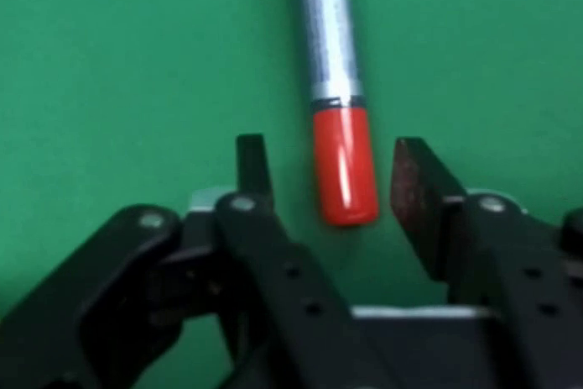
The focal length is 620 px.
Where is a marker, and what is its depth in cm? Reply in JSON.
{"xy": [343, 170], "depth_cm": 20.3}
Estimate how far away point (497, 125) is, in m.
0.21
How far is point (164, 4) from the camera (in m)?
0.23
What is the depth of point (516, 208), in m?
0.13
